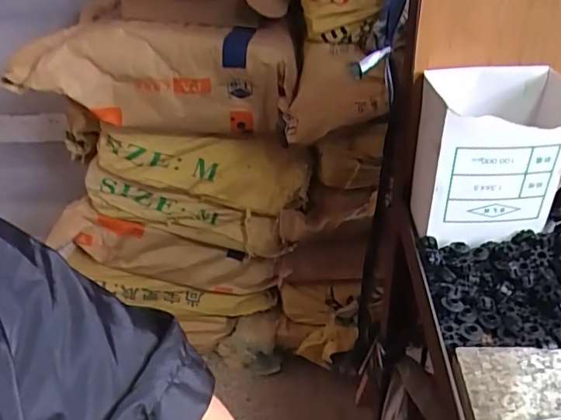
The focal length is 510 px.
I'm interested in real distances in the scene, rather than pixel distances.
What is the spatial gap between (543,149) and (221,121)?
67.1 centimetres

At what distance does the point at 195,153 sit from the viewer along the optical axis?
3.498ft

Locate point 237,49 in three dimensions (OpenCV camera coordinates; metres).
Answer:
(-0.078, -0.291, 0.927)

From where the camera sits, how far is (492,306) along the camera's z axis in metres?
0.43

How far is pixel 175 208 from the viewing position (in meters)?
1.16

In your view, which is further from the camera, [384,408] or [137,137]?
[137,137]

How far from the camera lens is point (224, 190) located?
3.532 feet

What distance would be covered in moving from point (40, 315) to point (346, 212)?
2.883 feet

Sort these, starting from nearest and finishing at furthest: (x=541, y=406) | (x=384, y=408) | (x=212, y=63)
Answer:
(x=541, y=406)
(x=384, y=408)
(x=212, y=63)

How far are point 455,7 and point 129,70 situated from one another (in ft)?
2.19

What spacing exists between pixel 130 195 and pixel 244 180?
294 mm

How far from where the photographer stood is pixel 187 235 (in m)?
1.20

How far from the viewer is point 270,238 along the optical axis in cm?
113.3

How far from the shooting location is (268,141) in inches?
41.00

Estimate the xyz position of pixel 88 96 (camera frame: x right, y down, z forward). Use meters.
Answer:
(-0.357, -0.211, 0.949)

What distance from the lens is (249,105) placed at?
0.96 meters

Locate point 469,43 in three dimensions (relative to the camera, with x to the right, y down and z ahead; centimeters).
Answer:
(17.3, -15.3, 46.4)

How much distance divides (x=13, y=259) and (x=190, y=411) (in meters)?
0.12

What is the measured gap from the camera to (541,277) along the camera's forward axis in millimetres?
441

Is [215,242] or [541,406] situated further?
[215,242]

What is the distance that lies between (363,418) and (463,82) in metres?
0.93

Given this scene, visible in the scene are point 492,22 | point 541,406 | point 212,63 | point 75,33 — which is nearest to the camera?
point 541,406

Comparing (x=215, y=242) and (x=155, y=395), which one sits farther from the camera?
(x=215, y=242)
